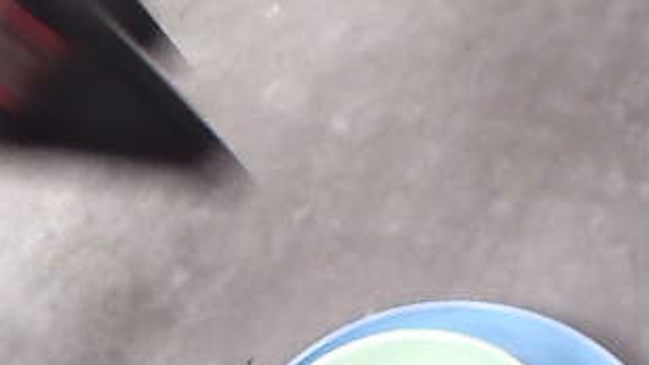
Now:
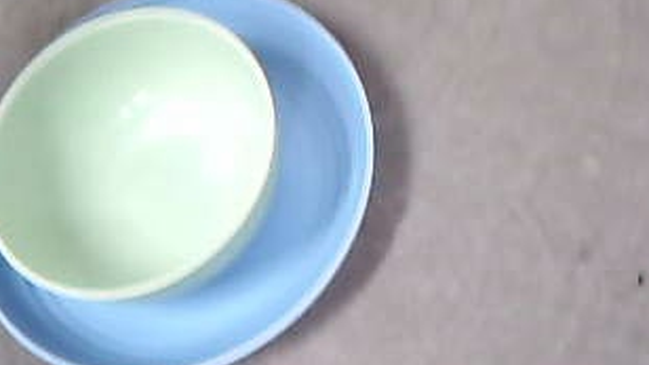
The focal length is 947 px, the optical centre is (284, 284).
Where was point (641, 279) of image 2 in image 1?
out of view
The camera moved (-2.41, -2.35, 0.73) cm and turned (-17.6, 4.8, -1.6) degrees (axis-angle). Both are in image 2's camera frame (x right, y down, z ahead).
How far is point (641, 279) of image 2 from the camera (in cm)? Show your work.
Match in image 1: out of view, so can't triangulate
Depth by eye ≈ 39.6 cm
